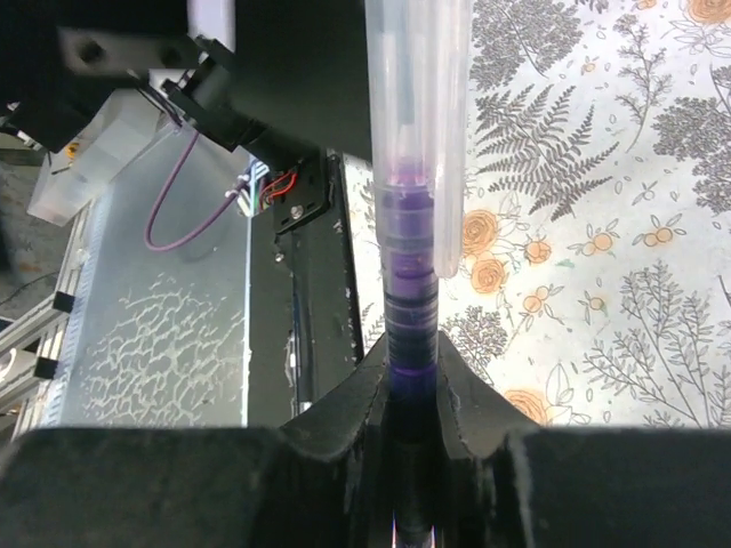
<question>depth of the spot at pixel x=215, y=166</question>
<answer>Somewhere near 685 mm.</answer>
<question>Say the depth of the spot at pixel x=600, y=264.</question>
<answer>Estimated at 303 mm.</answer>
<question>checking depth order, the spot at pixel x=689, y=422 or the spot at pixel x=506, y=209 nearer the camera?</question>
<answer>The spot at pixel x=689, y=422, I think.</answer>
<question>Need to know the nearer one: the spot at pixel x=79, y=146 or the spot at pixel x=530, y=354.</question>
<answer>The spot at pixel x=530, y=354 sits closer.</answer>
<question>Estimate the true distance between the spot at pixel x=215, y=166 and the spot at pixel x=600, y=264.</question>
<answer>I'd say 536 mm.</answer>
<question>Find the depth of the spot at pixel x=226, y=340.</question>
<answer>509 mm from the camera.</answer>
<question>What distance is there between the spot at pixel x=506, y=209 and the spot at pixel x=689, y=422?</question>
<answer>Straight line: 190 mm.</answer>
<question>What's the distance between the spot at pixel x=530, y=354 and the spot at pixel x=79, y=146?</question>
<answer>Roughly 860 mm in a straight line.</answer>
